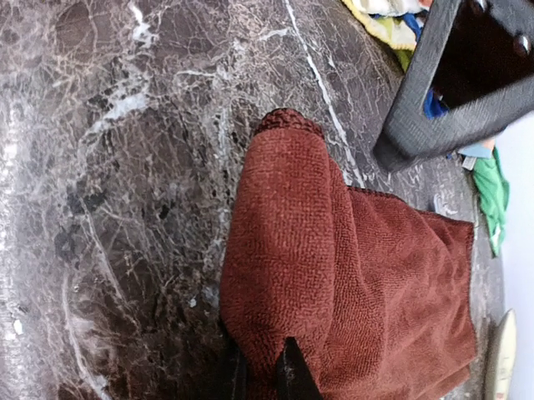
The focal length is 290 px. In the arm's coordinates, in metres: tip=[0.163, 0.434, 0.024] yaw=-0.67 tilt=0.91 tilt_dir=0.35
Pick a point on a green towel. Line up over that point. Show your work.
Green towel: pixel (494, 187)
Going straight down, the gripper lands at: (260, 345)
Gap right in the image ≈ 0.420 m
Gap up in the image ≈ 0.138 m
Image right, in the arm's axes = (cos(yaw), sin(yaw)) = (cos(-0.67), sin(-0.67)) = (0.784, -0.621)
Image up, in the arm's axes = (-sin(yaw), cos(yaw)) = (0.621, 0.784)
Move = gap right × image right + gap up × image up = 0.420 × (0.784, -0.621) + 0.138 × (0.621, 0.784) = (0.415, -0.153) m
Goal = tip + move = (0.163, 0.434) + (0.415, -0.153) = (0.578, 0.281) m
Distance to move = √(0.415² + (-0.153)²) = 0.442 m
Lined up before moving (within 0.02 m)? 0.442 ≥ 0.02, so no
